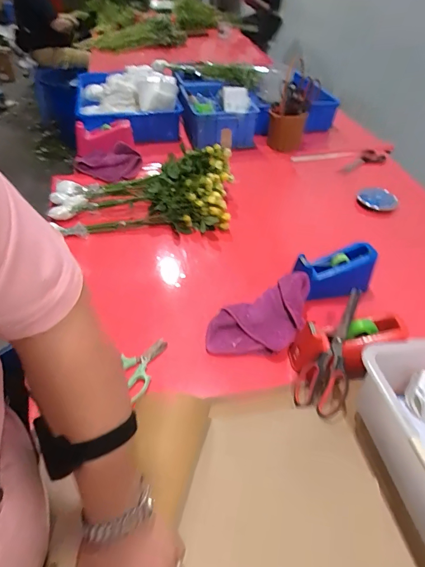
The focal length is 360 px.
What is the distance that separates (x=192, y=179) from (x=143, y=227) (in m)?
0.201

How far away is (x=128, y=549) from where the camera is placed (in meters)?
0.361

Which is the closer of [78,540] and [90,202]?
[78,540]

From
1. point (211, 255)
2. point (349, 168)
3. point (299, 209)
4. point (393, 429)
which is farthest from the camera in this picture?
point (349, 168)

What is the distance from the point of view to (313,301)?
33.34 inches

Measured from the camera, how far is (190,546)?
17.62 inches

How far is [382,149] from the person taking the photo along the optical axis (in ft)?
4.497

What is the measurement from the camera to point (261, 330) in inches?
30.13

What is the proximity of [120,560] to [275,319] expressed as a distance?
1.650 ft

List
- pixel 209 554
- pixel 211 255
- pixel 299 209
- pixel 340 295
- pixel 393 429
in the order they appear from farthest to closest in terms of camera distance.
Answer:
pixel 299 209, pixel 211 255, pixel 340 295, pixel 393 429, pixel 209 554

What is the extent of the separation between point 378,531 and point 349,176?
1.129 m

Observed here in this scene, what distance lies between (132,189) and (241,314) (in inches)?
23.18

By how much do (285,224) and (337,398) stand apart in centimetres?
65.6

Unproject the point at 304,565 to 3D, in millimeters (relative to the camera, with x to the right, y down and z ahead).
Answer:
(114, 349, 445)

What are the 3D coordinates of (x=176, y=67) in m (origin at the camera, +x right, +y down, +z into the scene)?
(-0.176, -1.068, 1.777)

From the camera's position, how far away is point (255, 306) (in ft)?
2.547

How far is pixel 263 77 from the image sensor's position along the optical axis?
1.569 m

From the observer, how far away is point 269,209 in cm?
122.7

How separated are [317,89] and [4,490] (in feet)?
5.504

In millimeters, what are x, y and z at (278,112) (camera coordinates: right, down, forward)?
(249, -646, 1358)

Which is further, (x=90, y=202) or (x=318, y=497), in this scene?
(x=90, y=202)

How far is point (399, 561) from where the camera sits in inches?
17.68
